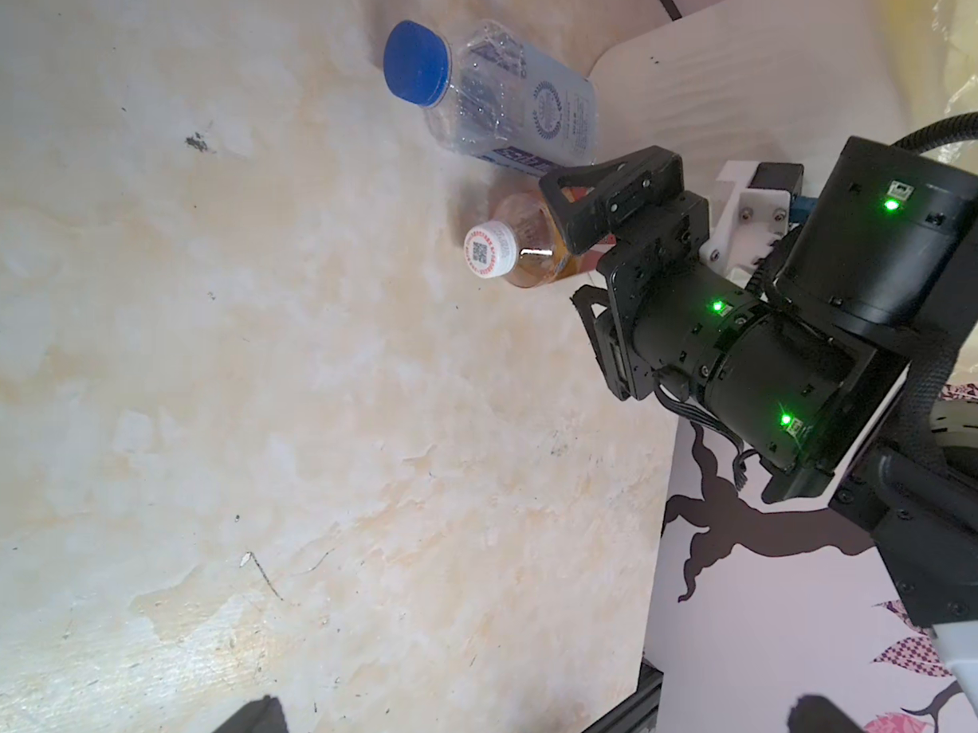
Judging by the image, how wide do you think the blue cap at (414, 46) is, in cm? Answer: Approx. 3.4 centimeters
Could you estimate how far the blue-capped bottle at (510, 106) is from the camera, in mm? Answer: Approx. 298 millimeters
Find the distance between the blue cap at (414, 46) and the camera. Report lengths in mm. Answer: Approx. 263 millimeters
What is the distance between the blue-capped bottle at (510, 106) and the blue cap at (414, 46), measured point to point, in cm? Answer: Approx. 5.8 centimeters
